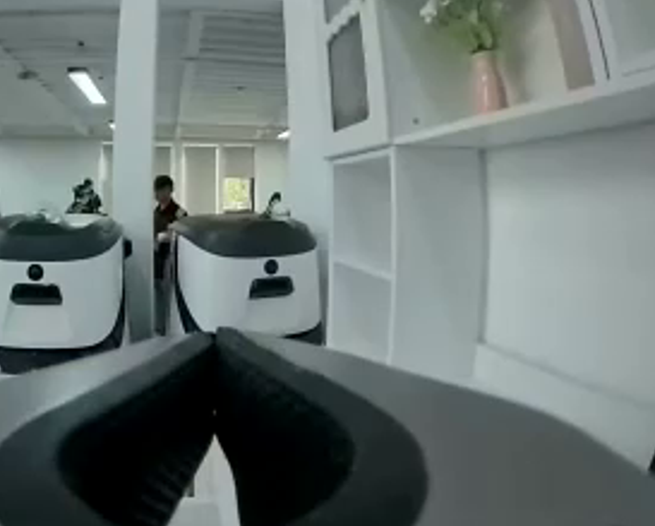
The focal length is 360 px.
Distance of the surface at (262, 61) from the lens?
2.907m.
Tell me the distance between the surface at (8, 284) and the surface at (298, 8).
1.742m.
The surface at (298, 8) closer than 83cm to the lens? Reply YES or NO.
NO.
